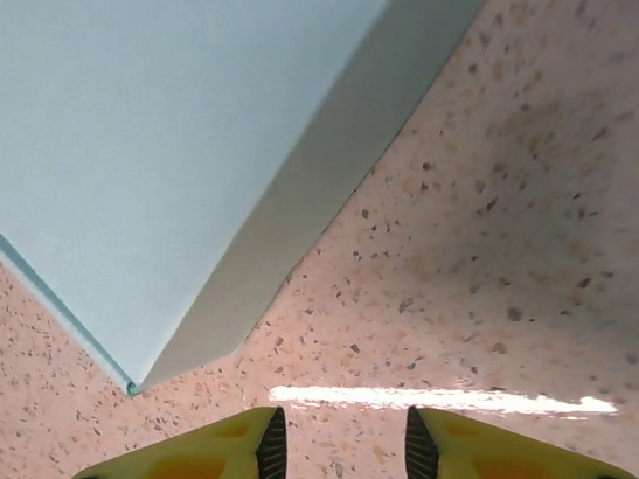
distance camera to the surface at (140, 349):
114 millimeters
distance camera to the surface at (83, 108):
111 millimeters
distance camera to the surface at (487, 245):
115 millimeters
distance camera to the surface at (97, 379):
188 millimeters
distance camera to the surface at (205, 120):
97 millimeters
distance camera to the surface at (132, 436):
184 millimeters
